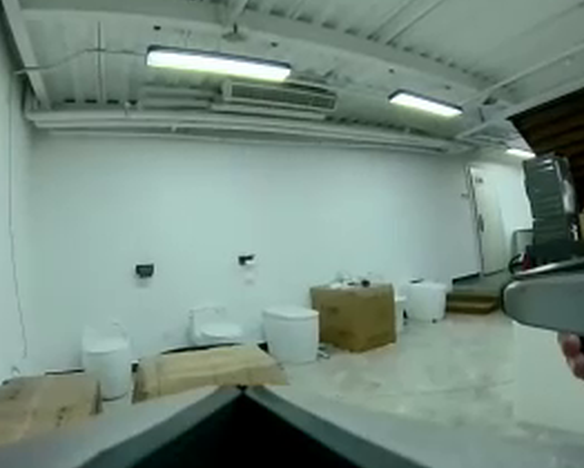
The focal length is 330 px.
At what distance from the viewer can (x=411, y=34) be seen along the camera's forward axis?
2.63 meters

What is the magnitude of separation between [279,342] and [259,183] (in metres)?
1.67

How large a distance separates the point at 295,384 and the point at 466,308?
3.04m

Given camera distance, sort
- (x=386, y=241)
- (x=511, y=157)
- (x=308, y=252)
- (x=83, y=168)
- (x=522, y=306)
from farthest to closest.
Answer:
(x=511, y=157), (x=386, y=241), (x=308, y=252), (x=83, y=168), (x=522, y=306)

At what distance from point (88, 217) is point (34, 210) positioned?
0.49 metres

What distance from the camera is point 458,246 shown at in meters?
5.31

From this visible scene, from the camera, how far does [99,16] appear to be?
1.61 m

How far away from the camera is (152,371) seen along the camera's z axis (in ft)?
3.64

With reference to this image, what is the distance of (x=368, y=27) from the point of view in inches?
98.60

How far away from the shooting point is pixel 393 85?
350.2cm

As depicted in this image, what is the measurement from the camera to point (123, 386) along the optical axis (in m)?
2.27

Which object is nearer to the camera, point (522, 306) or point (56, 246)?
point (522, 306)

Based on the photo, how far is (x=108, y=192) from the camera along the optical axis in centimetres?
281.6

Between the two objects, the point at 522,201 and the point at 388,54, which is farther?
the point at 522,201

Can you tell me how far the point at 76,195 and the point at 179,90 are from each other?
137.0 centimetres

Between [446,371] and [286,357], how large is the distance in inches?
55.31

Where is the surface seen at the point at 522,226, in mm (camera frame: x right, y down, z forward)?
(4833, -137, 6564)

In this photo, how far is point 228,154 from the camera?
3.48 m

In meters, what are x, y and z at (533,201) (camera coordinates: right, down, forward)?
(3.208, -0.402, 4.095)

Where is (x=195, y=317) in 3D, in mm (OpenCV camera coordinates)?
(-858, 763, 2903)

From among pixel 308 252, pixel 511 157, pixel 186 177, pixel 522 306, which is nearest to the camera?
pixel 522 306

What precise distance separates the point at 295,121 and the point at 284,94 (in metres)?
0.39
